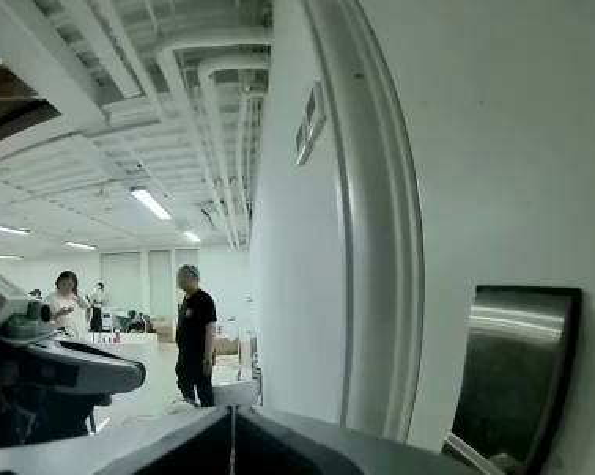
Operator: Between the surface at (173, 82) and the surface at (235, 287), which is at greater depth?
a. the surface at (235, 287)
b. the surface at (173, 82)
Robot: a
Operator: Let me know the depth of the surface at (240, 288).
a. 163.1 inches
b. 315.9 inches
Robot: a
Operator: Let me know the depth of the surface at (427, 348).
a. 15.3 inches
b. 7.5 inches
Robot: b
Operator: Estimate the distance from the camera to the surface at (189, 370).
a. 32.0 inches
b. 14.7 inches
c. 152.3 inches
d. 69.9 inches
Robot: d
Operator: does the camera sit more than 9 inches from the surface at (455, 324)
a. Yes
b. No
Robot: b
